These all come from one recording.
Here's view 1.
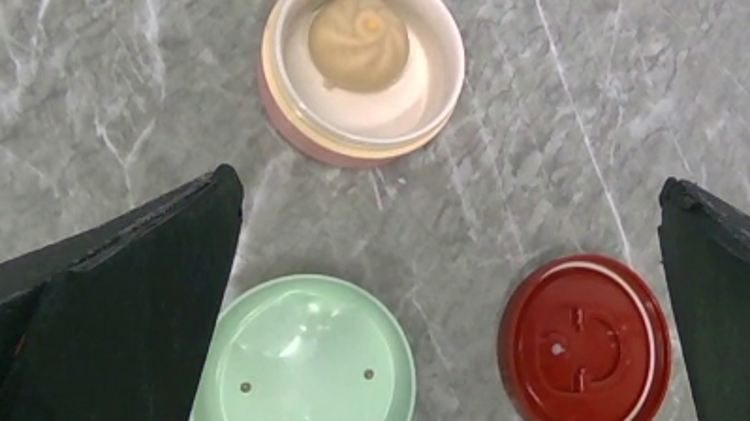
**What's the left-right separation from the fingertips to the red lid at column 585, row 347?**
2.9in right

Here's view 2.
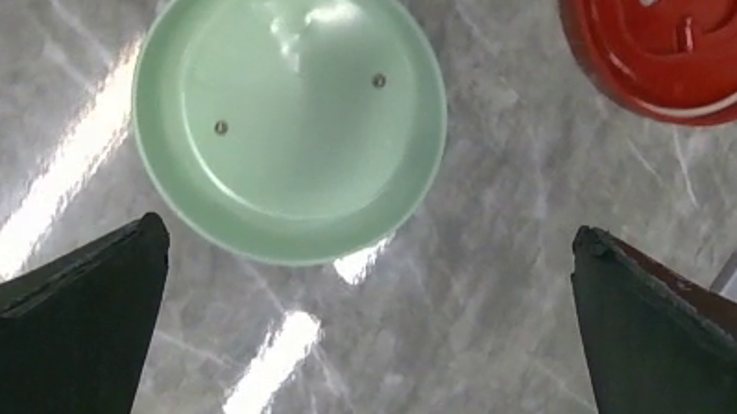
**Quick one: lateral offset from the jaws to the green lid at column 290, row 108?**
1.4in left

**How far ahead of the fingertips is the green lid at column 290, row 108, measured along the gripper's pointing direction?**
4.4in

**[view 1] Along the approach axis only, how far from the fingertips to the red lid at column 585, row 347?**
3.9in

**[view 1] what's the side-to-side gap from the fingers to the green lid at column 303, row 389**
3.4in left

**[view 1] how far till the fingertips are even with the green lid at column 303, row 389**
1.9in

